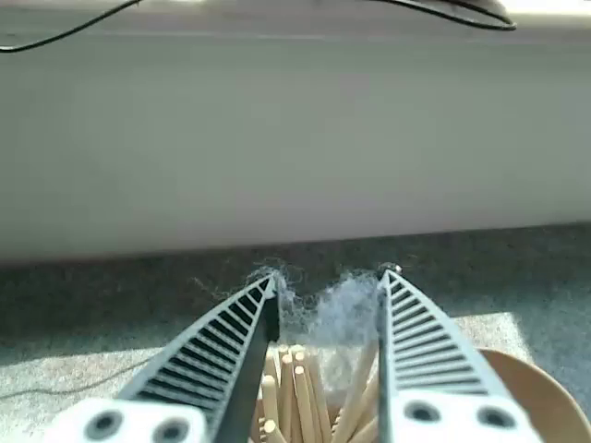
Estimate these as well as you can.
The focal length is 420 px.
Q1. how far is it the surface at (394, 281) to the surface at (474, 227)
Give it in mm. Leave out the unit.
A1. 419

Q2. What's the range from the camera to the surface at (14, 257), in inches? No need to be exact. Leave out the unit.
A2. 16

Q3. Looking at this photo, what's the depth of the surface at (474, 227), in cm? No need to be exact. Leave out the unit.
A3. 50

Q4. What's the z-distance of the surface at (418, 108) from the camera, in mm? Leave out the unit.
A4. 357

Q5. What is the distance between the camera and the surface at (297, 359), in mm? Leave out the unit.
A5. 176

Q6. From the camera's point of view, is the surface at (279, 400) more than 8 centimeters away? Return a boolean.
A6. True

